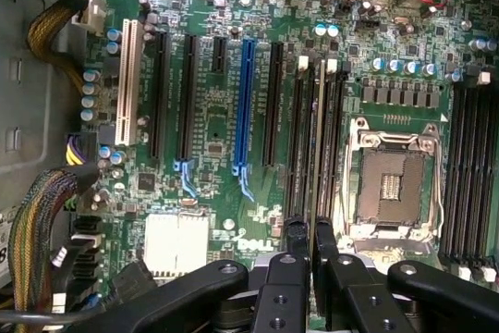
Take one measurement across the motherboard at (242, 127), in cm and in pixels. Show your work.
True span ≈ 27.5 cm
Endpoints: (81, 127), (450, 127)
Apparent span = 450 - 81 = 369 px
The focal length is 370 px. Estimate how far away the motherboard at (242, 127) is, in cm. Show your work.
Distance from the camera = focal length * true span / apparent span = 370 * 27.5 / 369 = 27.6 cm
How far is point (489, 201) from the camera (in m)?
0.283
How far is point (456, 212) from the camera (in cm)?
28.3
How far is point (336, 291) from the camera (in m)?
0.098
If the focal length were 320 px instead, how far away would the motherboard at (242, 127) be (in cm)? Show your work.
Distance from the camera = focal length * true span / apparent span = 320 * 27.5 / 369 = 23.8 cm
